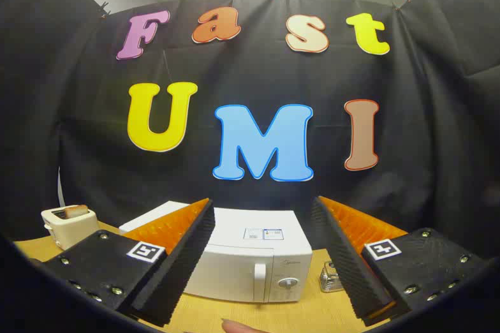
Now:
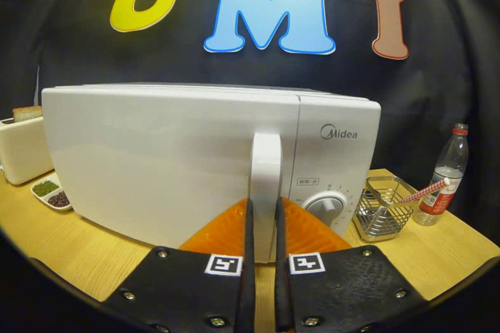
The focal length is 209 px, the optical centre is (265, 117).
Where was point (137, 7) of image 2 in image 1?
[152, 128]
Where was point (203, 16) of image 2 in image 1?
[210, 144]
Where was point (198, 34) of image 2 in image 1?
[207, 159]
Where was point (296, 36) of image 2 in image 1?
[283, 168]
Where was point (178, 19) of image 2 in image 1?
[188, 143]
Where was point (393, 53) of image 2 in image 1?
[363, 165]
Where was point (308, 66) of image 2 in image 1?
[292, 187]
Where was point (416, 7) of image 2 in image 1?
[390, 109]
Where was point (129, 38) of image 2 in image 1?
[149, 155]
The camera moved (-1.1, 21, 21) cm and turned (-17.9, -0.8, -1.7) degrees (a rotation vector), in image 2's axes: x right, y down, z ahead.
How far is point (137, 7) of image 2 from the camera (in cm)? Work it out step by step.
In image 1: (152, 128)
Lens distortion: too large to triangulate
Estimated depth ≈ 48.9 cm
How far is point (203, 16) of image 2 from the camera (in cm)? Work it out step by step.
In image 1: (210, 144)
Lens distortion: too large to triangulate
Estimated depth ≈ 49.8 cm
